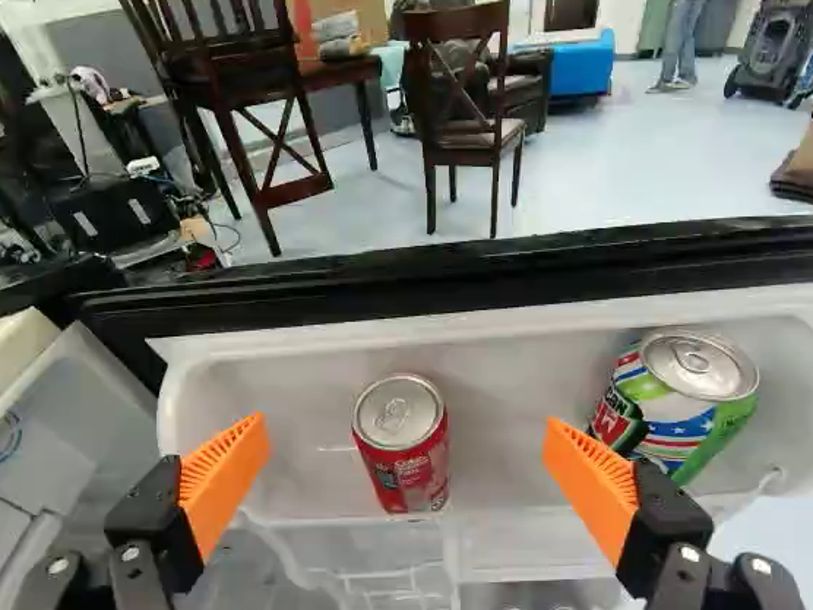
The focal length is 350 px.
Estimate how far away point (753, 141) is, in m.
2.442
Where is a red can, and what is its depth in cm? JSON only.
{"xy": [405, 446], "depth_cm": 18.5}
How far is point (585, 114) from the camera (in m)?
3.367
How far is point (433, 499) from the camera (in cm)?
23.3
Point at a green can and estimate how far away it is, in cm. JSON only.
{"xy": [673, 400], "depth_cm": 17.4}
